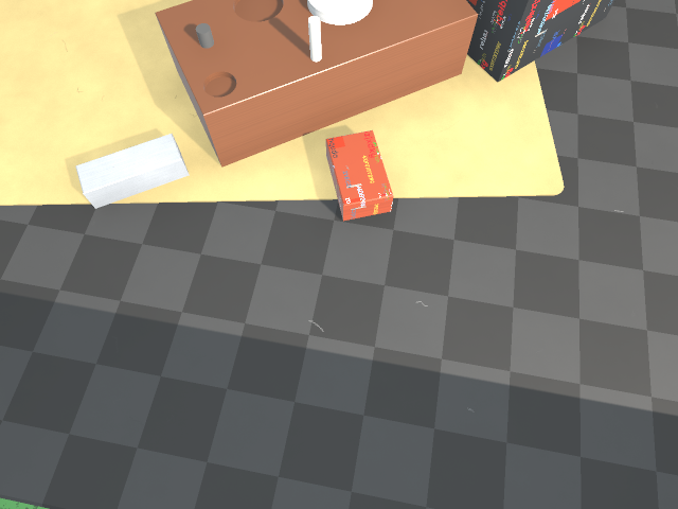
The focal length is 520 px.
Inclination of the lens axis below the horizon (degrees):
65 degrees
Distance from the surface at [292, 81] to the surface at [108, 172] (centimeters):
15 cm
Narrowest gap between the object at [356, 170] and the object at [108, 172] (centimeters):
11 cm
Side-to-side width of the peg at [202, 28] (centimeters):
1 cm
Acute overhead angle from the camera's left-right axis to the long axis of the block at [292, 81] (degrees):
26 degrees
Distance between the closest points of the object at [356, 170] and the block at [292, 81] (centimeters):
3 cm
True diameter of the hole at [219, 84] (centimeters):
2 cm
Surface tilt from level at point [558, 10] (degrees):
90 degrees
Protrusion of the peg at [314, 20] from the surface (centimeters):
3 cm
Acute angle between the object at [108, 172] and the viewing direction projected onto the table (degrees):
67 degrees
